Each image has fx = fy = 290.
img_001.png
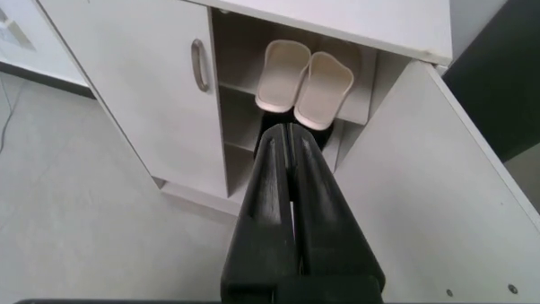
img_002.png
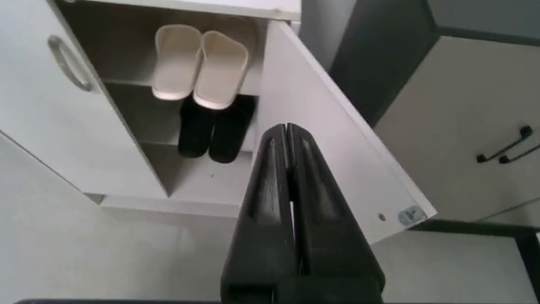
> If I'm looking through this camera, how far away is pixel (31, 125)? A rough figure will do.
618 millimeters, roughly.
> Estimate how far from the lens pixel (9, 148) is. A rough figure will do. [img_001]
Its depth is about 1091 millimeters.
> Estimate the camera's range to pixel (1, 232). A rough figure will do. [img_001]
Approximately 938 millimeters.
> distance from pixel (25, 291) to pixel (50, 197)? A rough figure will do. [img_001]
Roughly 296 millimeters in a straight line.
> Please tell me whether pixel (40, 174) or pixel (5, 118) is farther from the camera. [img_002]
Probably pixel (40, 174).
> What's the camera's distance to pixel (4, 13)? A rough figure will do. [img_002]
That's 378 millimeters.
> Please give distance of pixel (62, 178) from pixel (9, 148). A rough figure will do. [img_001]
Roughly 273 millimeters.
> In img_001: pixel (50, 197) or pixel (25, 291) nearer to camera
Pixel (25, 291) sits closer.
